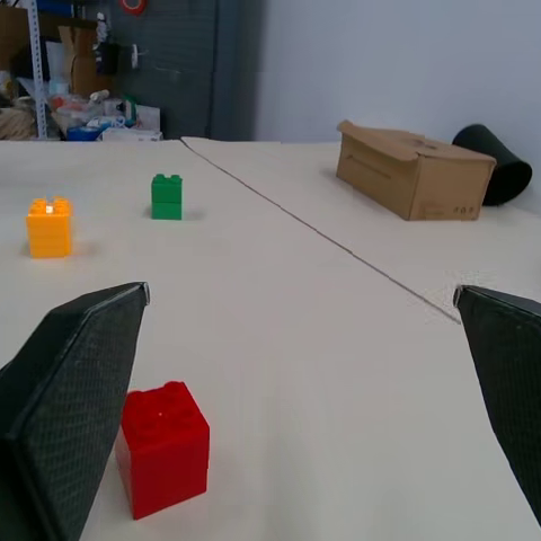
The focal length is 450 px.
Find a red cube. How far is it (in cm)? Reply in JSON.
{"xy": [165, 448], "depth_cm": 15.8}
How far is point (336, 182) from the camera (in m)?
0.661
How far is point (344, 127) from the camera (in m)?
0.634
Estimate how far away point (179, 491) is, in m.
0.174
